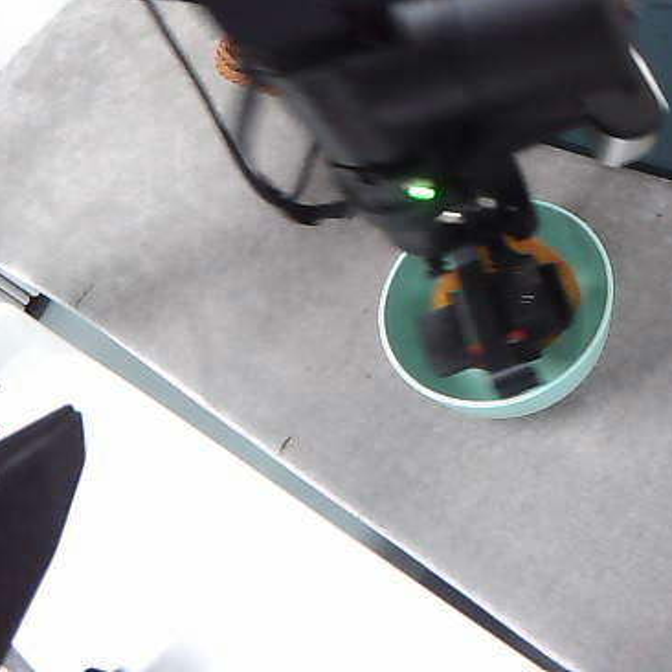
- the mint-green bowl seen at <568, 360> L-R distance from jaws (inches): 3 right
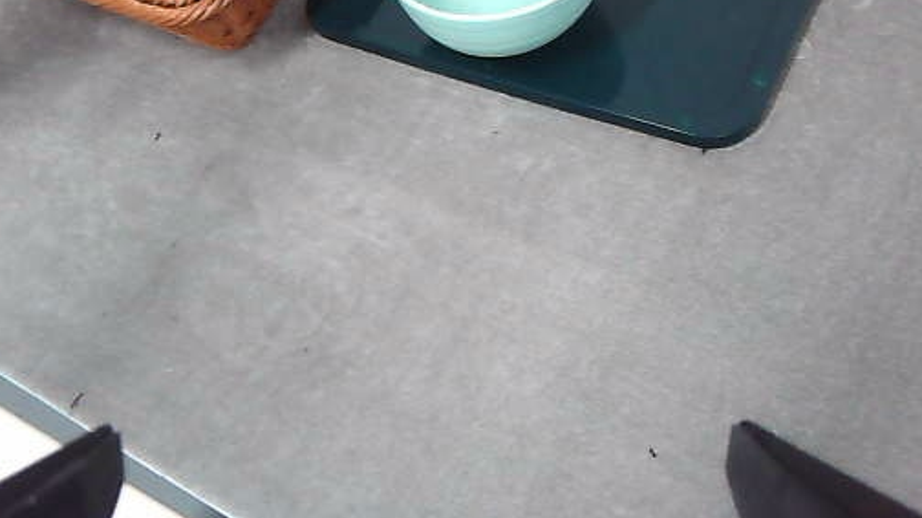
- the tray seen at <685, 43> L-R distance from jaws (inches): 5 right
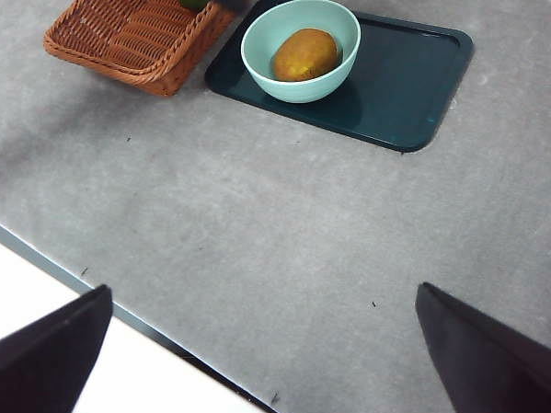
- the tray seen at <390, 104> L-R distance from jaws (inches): 5 right
